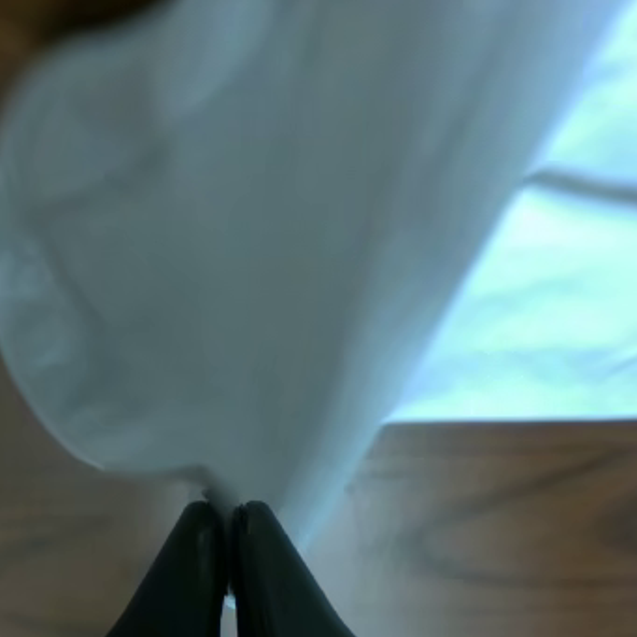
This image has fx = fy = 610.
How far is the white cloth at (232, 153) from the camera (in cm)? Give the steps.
Real size ≈ 15.5 cm
Opposite edges: (55, 55), (460, 280)
Apparent size = √((460 - 55)² + (280 - 55)²) = 463 px
Depth = focal length · real size / apparent size = 610 · 15.5 / 463 = 20.4 cm
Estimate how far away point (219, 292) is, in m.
0.214
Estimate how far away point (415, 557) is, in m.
0.269
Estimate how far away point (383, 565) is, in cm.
27.0
